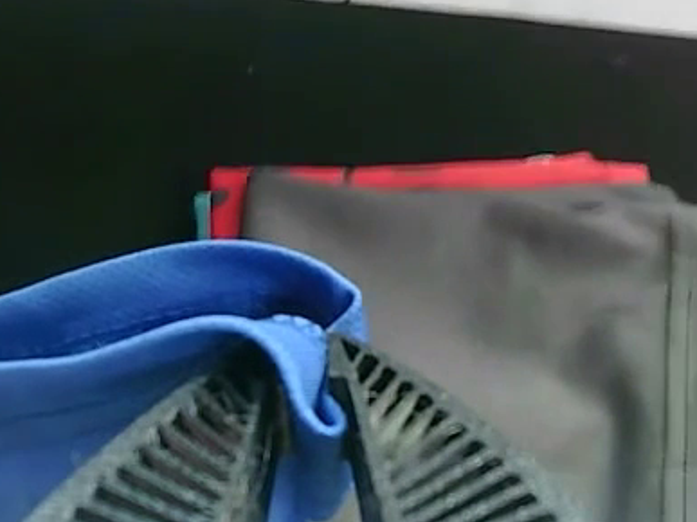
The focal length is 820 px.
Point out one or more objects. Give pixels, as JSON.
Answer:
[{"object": "blue shirt", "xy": [92, 346]}]

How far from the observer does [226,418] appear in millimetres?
107

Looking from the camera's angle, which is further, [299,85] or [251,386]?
[299,85]

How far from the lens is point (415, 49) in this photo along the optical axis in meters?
0.424

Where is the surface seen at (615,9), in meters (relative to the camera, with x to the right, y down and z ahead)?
(0.151, -0.143, 0.456)

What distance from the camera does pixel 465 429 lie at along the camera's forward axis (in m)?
0.105

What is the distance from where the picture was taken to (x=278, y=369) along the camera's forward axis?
0.386 ft

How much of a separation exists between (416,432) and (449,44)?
0.357 meters

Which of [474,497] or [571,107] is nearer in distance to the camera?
[474,497]

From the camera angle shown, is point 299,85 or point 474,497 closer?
point 474,497

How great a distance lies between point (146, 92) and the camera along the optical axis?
37.5 centimetres

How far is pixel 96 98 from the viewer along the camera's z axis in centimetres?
36.9

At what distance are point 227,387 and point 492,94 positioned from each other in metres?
0.337

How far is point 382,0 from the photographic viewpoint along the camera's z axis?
43.8cm

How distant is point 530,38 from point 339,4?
0.108m

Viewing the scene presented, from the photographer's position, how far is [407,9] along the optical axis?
43.7cm

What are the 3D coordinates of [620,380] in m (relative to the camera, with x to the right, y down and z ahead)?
(0.104, 0.045, 0.316)

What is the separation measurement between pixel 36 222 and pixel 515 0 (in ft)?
0.910
